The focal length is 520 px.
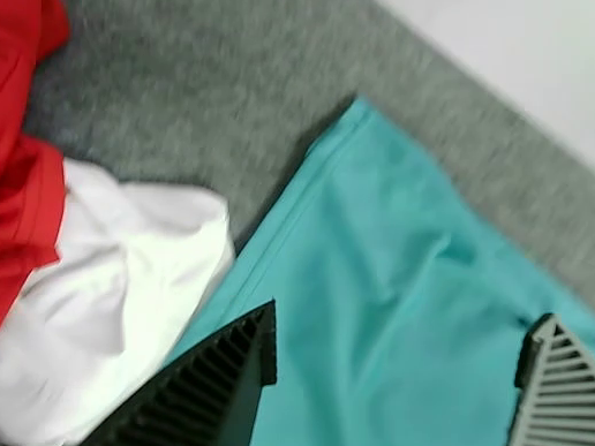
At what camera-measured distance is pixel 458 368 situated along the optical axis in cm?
30.8

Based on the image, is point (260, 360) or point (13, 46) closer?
point (260, 360)

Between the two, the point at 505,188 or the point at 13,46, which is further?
the point at 505,188

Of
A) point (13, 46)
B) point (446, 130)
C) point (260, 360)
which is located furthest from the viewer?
point (446, 130)

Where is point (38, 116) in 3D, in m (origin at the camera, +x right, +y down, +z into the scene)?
(-0.134, -0.055, 0.274)

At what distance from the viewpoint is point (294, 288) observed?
0.969ft

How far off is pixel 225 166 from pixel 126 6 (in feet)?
0.338

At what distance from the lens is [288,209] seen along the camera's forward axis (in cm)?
30.4

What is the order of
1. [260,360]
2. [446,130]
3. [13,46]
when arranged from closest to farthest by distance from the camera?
[260,360] < [13,46] < [446,130]

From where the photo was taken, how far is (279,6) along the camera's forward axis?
1.049 feet

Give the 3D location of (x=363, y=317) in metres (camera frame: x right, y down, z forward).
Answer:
(0.038, 0.054, 0.299)

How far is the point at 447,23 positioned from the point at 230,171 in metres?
0.174

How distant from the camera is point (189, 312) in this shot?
27.8cm

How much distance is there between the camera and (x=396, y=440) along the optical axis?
0.291m

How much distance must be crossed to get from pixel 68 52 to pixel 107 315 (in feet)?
0.463

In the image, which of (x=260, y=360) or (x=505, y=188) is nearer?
(x=260, y=360)

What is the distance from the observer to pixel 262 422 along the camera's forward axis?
0.273m

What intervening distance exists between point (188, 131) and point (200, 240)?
6.2cm

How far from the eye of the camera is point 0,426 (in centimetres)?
23.0

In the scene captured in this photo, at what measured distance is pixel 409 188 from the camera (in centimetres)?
32.1

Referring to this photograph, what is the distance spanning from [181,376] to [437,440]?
242mm

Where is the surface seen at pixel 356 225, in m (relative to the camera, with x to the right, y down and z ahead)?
(0.035, 0.001, 0.311)

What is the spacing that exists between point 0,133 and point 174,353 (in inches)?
5.19
